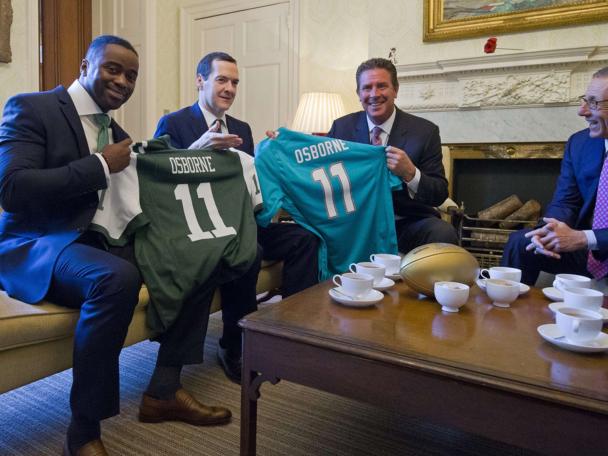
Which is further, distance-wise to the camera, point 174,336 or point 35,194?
point 174,336

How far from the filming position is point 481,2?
3.51m

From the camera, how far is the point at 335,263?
2.31 meters

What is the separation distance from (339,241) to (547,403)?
143cm

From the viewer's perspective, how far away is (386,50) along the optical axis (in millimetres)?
3901

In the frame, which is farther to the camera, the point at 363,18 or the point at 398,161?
the point at 363,18

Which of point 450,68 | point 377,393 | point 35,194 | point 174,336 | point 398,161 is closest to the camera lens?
point 377,393

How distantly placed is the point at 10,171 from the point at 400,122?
1.77 metres

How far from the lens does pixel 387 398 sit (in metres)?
1.06

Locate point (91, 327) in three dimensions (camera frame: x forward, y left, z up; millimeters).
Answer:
(1372, 574, -266)

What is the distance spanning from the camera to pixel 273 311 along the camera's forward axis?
4.20 feet

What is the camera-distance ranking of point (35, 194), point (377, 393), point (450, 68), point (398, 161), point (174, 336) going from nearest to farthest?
point (377, 393)
point (35, 194)
point (174, 336)
point (398, 161)
point (450, 68)

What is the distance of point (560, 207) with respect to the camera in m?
2.25

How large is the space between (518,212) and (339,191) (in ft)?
5.63

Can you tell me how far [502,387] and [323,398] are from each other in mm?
1031

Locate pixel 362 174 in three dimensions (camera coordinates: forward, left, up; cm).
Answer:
(230, -27, 25)

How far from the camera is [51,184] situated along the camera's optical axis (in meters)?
1.46

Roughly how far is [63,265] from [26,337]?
0.70ft

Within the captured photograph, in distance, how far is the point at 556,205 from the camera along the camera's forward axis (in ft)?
7.47

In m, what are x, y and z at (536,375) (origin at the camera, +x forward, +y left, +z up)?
(0.94, -0.43, -0.27)

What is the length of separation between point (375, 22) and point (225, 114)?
1.98 meters

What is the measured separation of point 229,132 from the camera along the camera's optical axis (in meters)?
2.56

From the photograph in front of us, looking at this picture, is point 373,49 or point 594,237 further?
point 373,49
